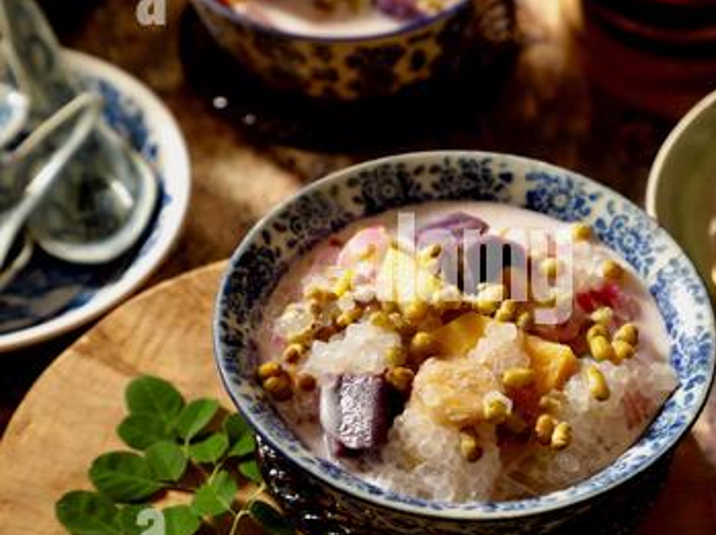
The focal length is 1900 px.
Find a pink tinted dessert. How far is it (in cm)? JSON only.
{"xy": [464, 351], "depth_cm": 55.3}
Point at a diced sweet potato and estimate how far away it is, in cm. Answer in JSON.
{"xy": [454, 390], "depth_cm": 53.8}
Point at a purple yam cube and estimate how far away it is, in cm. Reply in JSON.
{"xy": [364, 413], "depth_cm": 53.7}
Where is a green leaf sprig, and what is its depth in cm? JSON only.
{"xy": [161, 470], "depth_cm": 59.4}
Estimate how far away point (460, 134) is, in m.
0.73
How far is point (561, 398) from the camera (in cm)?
54.8
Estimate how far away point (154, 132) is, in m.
0.72
